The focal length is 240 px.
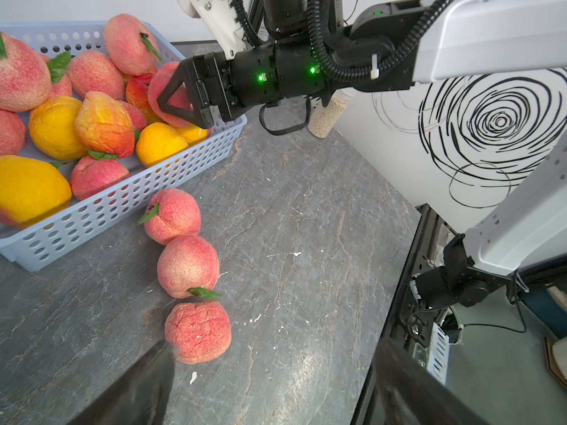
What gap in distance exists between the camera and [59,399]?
8.05 inches

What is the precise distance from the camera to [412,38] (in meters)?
0.210

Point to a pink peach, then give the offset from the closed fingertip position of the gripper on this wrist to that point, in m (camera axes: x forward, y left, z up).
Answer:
[156, 86], offset (0.207, 0.161, 0.203)

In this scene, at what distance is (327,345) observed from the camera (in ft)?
1.156

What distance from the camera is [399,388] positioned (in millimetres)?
78

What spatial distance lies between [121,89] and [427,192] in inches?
29.80

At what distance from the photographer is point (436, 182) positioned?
0.679m

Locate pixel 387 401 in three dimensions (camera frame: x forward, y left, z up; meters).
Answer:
(0.086, -0.037, -0.063)

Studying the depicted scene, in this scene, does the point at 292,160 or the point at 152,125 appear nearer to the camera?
the point at 152,125

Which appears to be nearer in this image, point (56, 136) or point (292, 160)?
point (56, 136)

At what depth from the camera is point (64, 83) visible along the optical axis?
30.6 centimetres

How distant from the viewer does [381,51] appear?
216 millimetres

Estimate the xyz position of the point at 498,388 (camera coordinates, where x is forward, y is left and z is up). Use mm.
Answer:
(469, -409, -314)

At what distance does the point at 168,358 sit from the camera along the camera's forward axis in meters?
0.088

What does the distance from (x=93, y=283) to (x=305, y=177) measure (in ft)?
1.315

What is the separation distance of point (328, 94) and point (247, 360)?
31.2 centimetres

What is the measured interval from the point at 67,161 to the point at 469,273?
60.0cm

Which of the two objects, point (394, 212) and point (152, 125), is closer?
point (152, 125)
